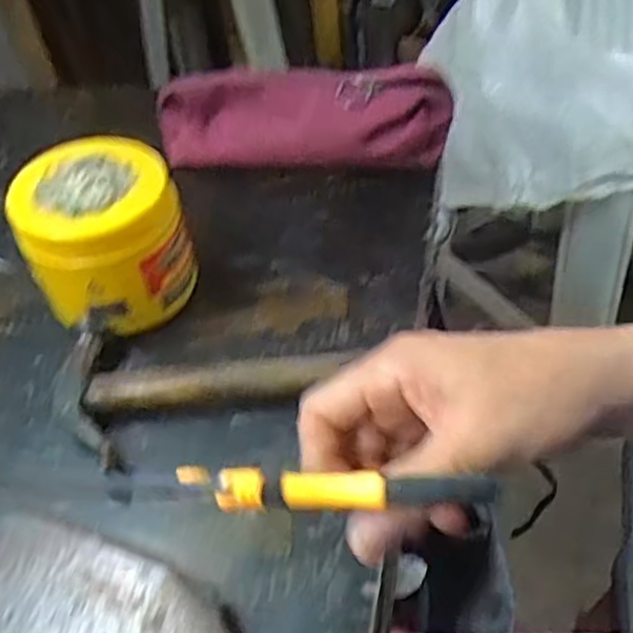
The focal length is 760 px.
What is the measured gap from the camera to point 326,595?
0.355m

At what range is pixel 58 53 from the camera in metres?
2.342

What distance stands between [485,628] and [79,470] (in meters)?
0.633

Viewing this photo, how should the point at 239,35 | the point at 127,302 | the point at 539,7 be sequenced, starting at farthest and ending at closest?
1. the point at 239,35
2. the point at 539,7
3. the point at 127,302

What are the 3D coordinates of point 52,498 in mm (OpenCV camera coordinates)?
(-143, 99, 414)

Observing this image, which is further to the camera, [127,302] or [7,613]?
[127,302]

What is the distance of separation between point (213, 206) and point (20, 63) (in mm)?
1053

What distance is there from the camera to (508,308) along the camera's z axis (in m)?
1.306

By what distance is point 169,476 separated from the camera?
1.373 ft

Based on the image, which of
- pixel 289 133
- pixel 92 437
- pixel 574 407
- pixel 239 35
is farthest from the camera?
pixel 239 35

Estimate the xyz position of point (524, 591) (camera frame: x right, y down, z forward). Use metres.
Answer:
(0.296, 0.392, 1.059)

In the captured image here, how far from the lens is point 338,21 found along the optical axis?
2.152 m

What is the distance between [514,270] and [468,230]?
0.131 meters

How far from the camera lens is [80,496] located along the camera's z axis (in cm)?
41.3

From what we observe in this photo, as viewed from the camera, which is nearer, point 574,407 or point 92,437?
point 574,407

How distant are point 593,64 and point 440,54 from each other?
20.4 centimetres

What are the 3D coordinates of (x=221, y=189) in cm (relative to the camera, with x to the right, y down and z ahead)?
(-7.2, -9.6, 58.6)

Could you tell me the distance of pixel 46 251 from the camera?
0.446 meters

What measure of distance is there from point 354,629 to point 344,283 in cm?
23.7

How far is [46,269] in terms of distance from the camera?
0.455 m

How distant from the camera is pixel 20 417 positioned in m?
0.455

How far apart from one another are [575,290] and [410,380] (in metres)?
0.958

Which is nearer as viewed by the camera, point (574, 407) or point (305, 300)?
point (574, 407)
